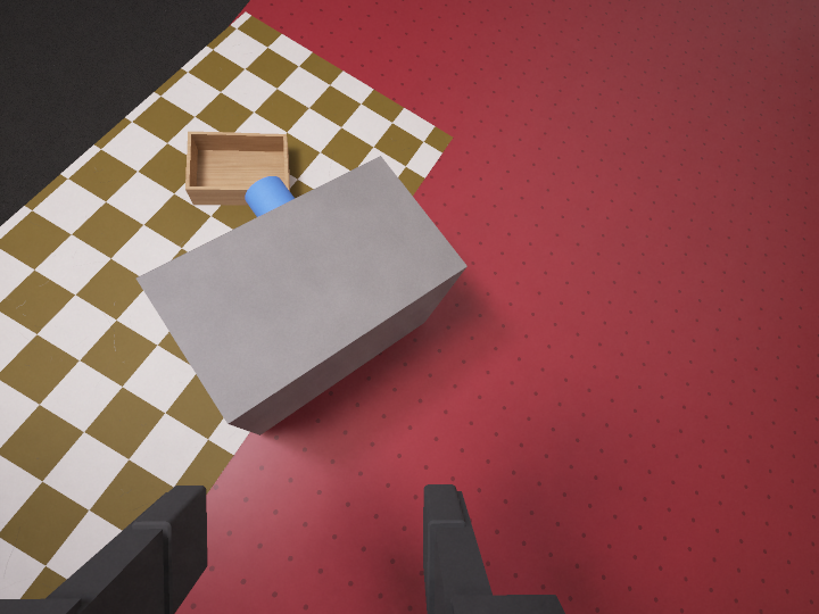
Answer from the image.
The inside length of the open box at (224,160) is 63 millimetres.
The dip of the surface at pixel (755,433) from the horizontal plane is 0 deg.
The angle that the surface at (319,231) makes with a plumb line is 90 deg.
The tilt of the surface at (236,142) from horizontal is 90 deg.
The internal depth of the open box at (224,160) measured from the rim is 17 millimetres.
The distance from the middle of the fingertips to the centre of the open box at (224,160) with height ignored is 228 millimetres.
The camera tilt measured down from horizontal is 68 deg.
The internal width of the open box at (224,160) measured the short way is 43 millimetres.
